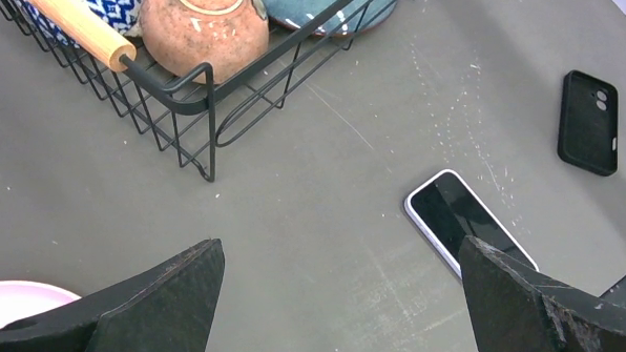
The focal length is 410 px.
### side-to-side offset of the pink plate at (20, 299) from fingertips
I need it in cm. Answer in JSON. Count right as positive.
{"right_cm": -25}

### How far into the scene is the pink plate at (20, 299), counting from the camera? I need it in cm. Answer in JSON.
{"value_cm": 32}

### The phone at (447, 211): still ahead of the fingertips after they advance 10cm in the direction they face? Answer in JSON.
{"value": true}

### In which direction and by how much should the end effector translate sideways to align with the phone at (447, 211)? I need it in cm. Answer in JSON. Positive means right.
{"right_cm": 11}

